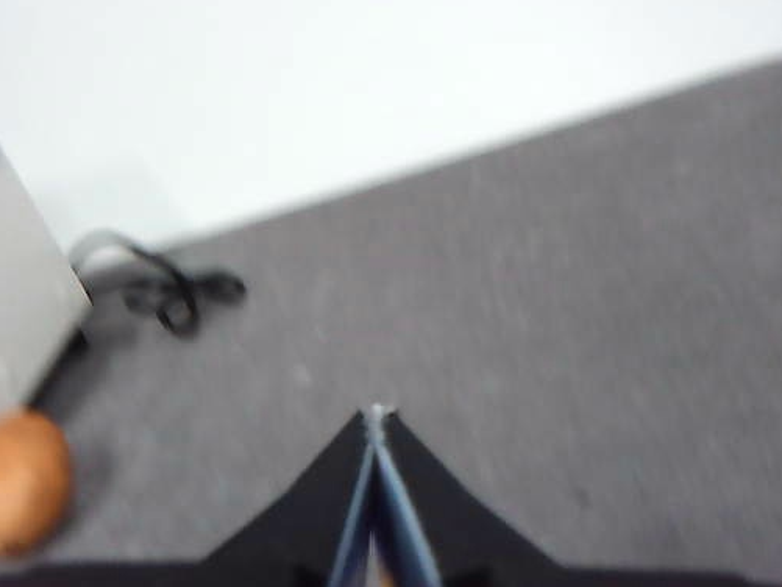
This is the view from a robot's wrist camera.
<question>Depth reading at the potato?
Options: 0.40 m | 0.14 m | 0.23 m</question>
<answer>0.40 m</answer>
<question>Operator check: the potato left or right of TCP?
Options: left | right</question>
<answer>left</answer>
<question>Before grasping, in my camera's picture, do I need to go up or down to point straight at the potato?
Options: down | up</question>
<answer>down</answer>
